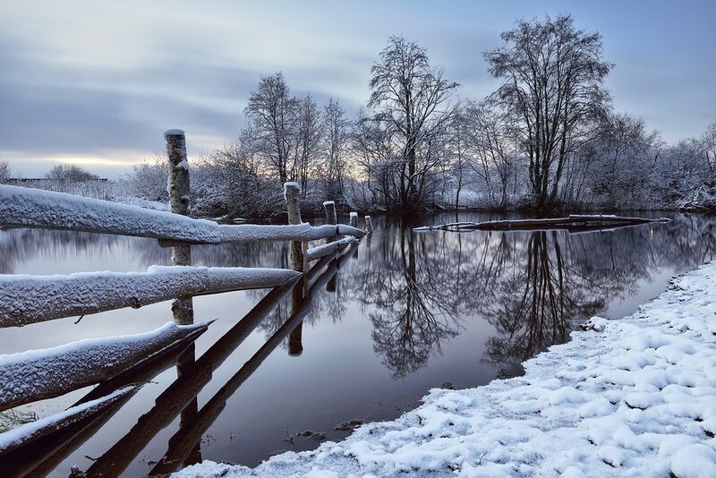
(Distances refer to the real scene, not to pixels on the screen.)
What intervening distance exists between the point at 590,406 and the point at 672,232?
1596 centimetres

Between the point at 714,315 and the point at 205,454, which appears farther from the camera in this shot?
the point at 714,315

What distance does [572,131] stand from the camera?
25594mm

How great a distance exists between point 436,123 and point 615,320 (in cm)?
2576

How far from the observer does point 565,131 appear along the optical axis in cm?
2519

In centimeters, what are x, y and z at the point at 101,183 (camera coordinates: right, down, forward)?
(-2156, -463, 3316)

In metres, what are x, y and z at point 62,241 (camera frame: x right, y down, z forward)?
(-11.09, 0.08, 14.79)

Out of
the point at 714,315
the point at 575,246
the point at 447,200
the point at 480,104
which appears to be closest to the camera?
the point at 714,315

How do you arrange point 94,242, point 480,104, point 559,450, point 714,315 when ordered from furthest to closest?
point 480,104 → point 94,242 → point 714,315 → point 559,450

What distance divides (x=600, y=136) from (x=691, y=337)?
2590cm

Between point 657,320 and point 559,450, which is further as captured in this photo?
point 657,320

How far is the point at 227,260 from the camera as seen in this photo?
9.92 meters

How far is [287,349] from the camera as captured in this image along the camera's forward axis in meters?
3.68

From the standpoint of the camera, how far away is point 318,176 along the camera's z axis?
32.3m

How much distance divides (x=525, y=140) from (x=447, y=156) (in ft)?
17.4

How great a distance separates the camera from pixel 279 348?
3695 millimetres

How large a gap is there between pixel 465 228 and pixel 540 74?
14286 millimetres

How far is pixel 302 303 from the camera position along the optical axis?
5438 millimetres

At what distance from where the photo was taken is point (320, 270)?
841 centimetres

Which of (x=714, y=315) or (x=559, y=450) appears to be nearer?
(x=559, y=450)

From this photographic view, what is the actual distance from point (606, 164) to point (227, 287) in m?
36.1

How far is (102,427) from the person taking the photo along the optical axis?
2.20 m

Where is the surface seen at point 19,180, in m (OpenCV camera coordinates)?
(-21.96, -3.80, 25.56)
